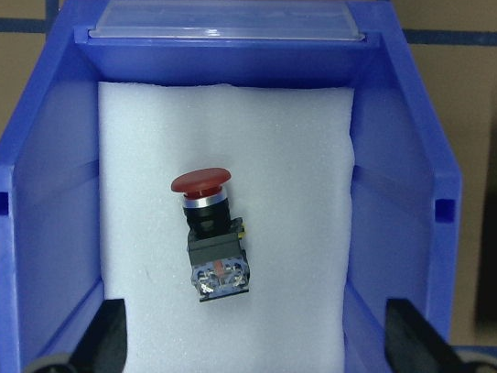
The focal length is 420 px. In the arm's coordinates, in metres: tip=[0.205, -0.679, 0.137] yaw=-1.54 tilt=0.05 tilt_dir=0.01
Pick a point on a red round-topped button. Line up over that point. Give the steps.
Red round-topped button: pixel (199, 184)
Going straight down, the gripper lands at: (247, 230)
Error right in the picture ≈ -0.030 m
Error up in the picture ≈ 0.033 m
Picture right, in the arm's axes = (cos(yaw), sin(yaw)) = (cos(-1.54), sin(-1.54)) = (0.031, -1.000)
Picture up, in the arm's axes = (-sin(yaw), cos(yaw)) = (1.000, 0.031)
Move = error right × picture right + error up × picture up = -0.030 × (0.031, -1.000) + 0.033 × (1.000, 0.031) = (0.032, 0.031) m
Target = tip + move = (0.205, -0.679) + (0.032, 0.031) = (0.237, -0.648) m
Distance to move = √(0.032² + 0.031²) = 0.045 m
Lined up already (within 0.02 m)? 0.045 ≥ 0.02, so no
